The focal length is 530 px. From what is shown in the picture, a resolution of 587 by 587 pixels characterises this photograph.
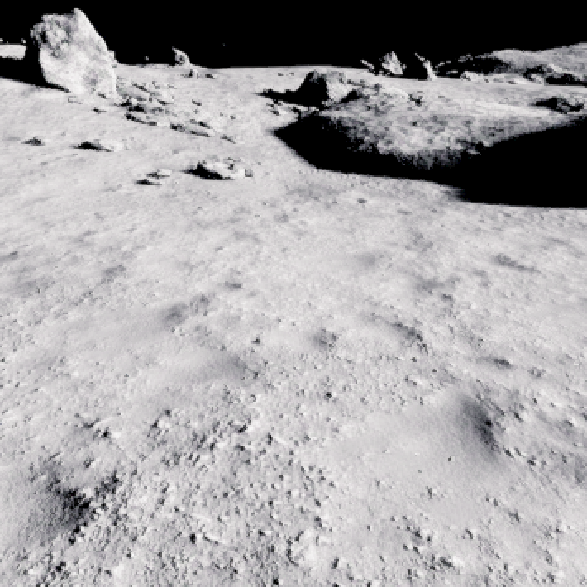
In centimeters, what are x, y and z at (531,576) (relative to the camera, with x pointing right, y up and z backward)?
(135, -161, -264)

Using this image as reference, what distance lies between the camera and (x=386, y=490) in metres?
3.48

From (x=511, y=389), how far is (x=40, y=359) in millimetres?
4781

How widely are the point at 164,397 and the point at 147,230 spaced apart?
7.14 meters

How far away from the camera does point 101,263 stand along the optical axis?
9.32 m

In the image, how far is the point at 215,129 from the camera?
24931 millimetres

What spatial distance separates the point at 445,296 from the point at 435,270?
154 cm

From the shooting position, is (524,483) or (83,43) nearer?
(524,483)

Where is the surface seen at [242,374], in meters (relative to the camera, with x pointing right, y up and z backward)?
(-0.49, -0.82, -5.37)

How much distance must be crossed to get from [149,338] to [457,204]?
12.4m

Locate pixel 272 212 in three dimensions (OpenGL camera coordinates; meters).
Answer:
(-0.42, 1.90, -13.87)

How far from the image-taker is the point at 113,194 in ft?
48.6

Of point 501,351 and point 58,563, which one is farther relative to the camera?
point 501,351

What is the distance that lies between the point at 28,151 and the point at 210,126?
901 centimetres

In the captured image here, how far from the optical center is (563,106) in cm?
3417

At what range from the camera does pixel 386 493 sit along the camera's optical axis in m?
3.45

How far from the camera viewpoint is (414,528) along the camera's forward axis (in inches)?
122

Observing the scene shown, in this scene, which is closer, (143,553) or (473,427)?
(143,553)

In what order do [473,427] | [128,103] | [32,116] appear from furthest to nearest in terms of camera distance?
1. [128,103]
2. [32,116]
3. [473,427]

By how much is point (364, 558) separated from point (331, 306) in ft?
15.1

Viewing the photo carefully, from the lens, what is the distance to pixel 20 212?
12658 mm

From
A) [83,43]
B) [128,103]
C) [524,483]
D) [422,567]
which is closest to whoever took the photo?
[422,567]

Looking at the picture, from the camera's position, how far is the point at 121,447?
428cm
